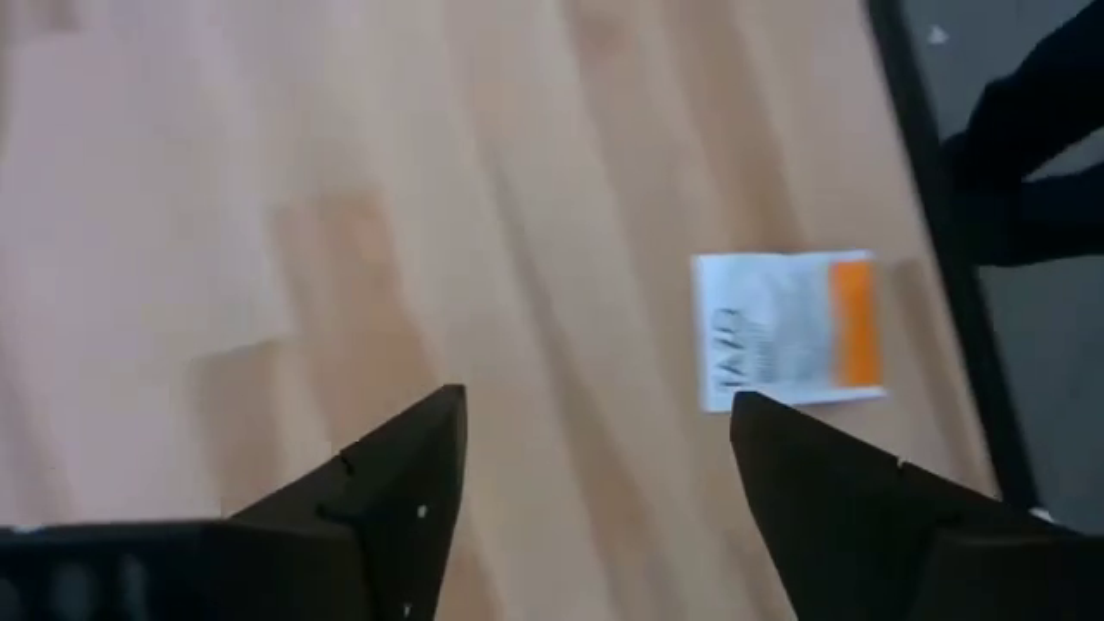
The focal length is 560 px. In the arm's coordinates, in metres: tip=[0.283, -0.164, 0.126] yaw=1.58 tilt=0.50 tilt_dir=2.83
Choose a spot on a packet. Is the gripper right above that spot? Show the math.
Packet: pixel (790, 328)
Where the gripper would land: (529, 399)
Error right in the picture ≈ 0.119 m
Error up in the picture ≈ 0.031 m
Picture right, in the arm's axes = (cos(yaw), sin(yaw)) = (cos(1.58), sin(1.58)) = (-0.009, 1.000)
Picture up, in the arm's axes = (-sin(yaw), cos(yaw)) = (-1.000, -0.009)
Move = error right * picture right + error up * picture up = 0.119 * (-0.009, 1.000) + 0.031 * (-1.000, -0.009) = (-0.032, 0.119) m
Goal = tip + move = (0.283, -0.164) + (-0.032, 0.119) = (0.251, -0.045) m
Distance to move = sqrt((-0.032)^2 + 0.119^2) = 0.123 m
Lined up (within 0.02 m)? 0.123 >= 0.02, so no
